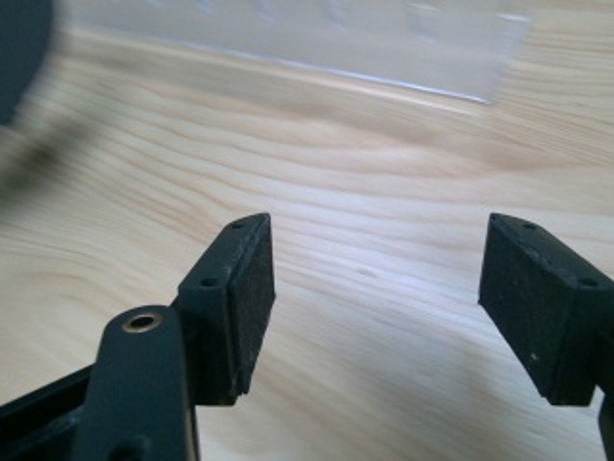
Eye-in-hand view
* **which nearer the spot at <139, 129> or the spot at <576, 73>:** the spot at <576, 73>
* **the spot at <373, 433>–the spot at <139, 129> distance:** 181 millimeters
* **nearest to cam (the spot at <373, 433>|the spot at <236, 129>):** the spot at <373, 433>
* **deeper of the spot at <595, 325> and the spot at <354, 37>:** the spot at <354, 37>
